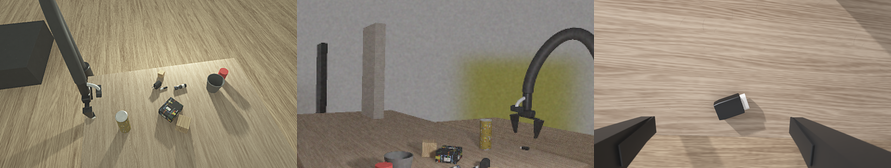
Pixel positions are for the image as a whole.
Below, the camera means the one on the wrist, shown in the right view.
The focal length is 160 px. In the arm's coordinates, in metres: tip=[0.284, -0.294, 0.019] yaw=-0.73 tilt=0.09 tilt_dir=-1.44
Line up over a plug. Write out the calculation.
Plug: at (731, 106)
Going straight down, the gripper lands at: (724, 94)
Error right in the picture ~ 0.007 m
Error up in the picture ~ -0.008 m
Picture right, in the arm's axes = (cos(yaw), sin(yaw)) = (cos(-0.73), sin(-0.73)) = (0.745, -0.667)
Picture up, in the arm's axes = (-sin(yaw), cos(yaw)) = (0.667, 0.745)
Move = error right * picture right + error up * picture up = 0.007 * (0.745, -0.667) + (-0.008) * (0.667, 0.745) = (0.000, -0.011) m
Goal = tip + move = (0.284, -0.294) + (0.000, -0.011) = (0.284, -0.305) m
Length of the move = sqrt(0.000**2 + (-0.011)**2) = 0.011 m
Already lined up (within 0.02 m)? 0.011 < 0.02, so yes
